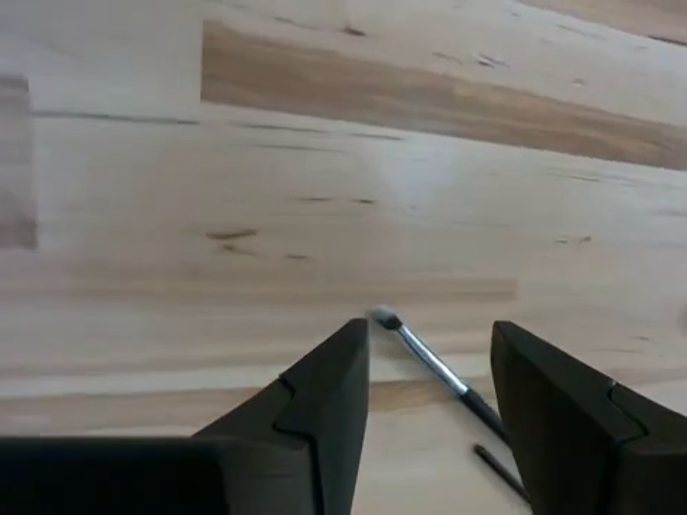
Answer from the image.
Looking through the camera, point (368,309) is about 15.9 centimetres away.
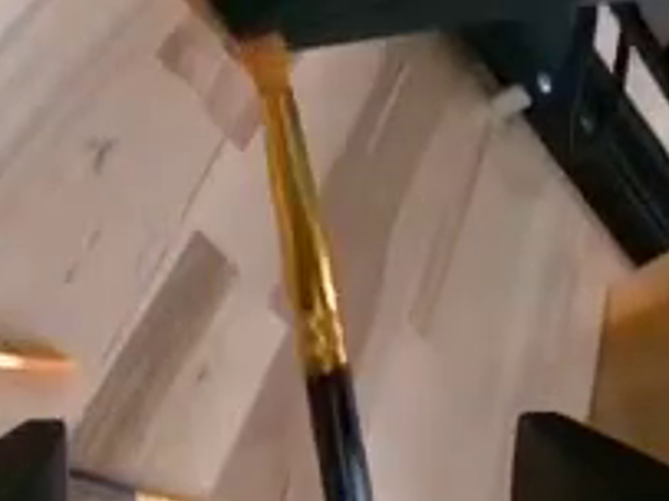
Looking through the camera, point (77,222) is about 28.5 centimetres away.
